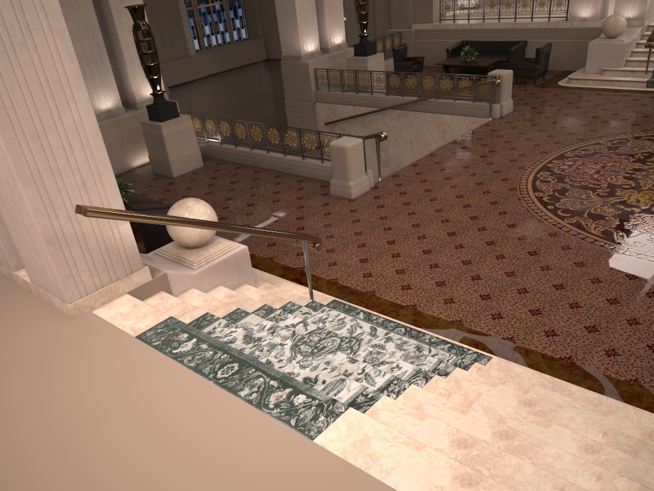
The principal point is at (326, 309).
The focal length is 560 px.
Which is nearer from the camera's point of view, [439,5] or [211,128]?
[211,128]

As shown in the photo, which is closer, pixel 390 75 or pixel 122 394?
pixel 122 394

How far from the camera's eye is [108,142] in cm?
1063

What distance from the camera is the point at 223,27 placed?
67.0 feet

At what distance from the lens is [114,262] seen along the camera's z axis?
4625mm

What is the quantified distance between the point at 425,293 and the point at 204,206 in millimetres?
2475

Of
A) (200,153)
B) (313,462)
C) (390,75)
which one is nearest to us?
(313,462)

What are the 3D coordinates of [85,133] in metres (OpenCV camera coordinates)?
(-1.78, -1.30, 4.15)

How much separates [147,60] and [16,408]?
781cm

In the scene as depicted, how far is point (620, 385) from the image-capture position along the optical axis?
4.57 m

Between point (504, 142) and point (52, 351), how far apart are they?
8.55 meters

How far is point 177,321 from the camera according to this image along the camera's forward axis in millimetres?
4285

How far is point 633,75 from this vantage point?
40.8ft

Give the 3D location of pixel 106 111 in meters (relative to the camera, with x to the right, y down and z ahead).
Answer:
(-4.19, -3.78, 10.71)

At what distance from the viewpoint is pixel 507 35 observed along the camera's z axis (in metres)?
15.0

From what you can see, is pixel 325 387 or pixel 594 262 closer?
pixel 325 387

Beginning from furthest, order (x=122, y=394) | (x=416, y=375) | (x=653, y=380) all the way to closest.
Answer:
(x=653, y=380) → (x=416, y=375) → (x=122, y=394)

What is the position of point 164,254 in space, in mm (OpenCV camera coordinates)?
(-1632, -562, 5648)

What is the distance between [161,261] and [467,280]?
10.7ft

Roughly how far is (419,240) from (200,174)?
16.5 feet

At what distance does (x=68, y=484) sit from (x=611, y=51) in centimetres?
1407

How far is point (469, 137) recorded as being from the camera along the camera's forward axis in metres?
10.5

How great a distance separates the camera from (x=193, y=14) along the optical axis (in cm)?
1942
